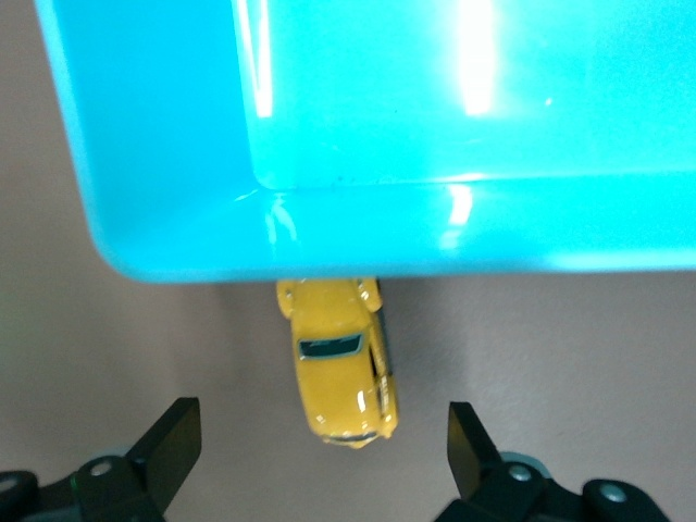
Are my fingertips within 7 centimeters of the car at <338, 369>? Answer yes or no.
yes
